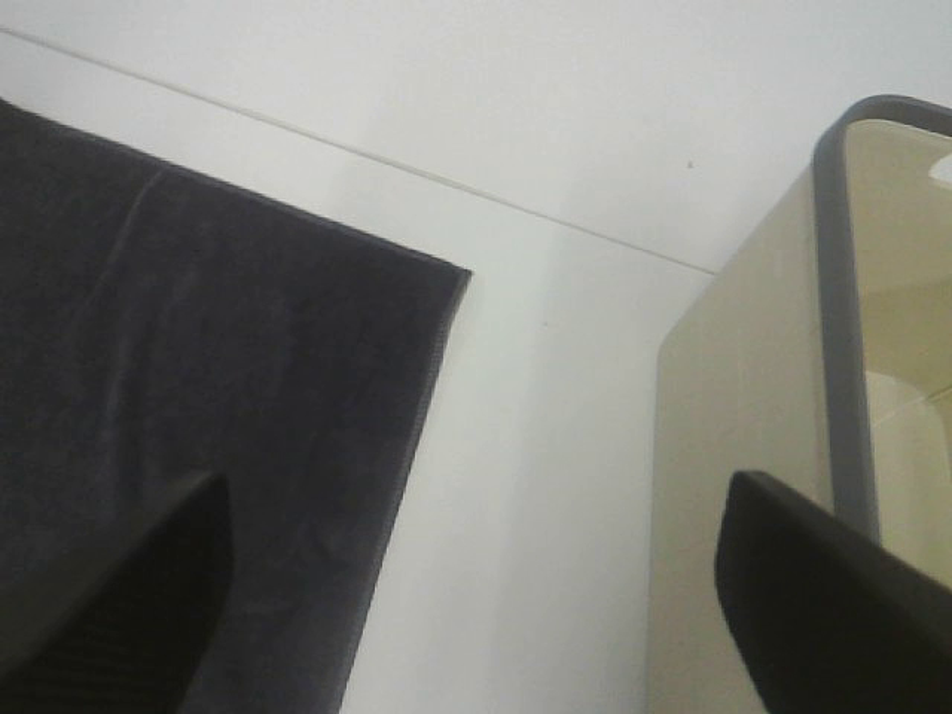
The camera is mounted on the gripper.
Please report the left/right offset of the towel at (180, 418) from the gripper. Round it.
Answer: left by 15 centimetres
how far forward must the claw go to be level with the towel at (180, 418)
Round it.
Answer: about 26 centimetres
